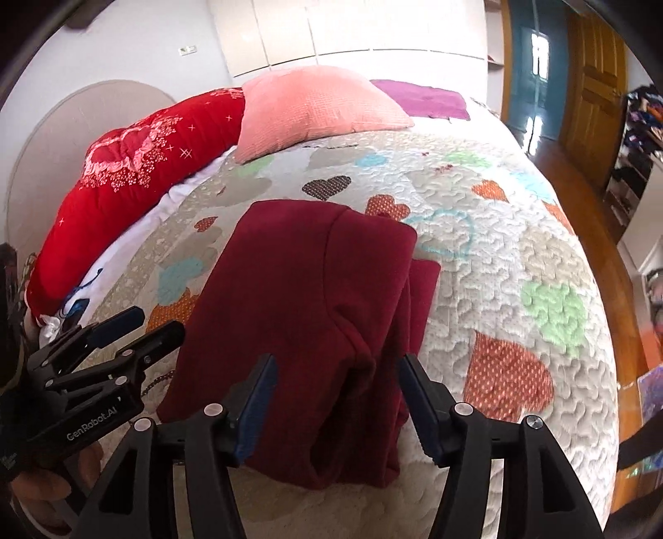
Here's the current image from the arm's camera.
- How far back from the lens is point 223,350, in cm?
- 17.7 cm
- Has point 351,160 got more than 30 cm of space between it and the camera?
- yes
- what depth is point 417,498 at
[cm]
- 13.3 cm
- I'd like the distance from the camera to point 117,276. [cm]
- 35.3 cm
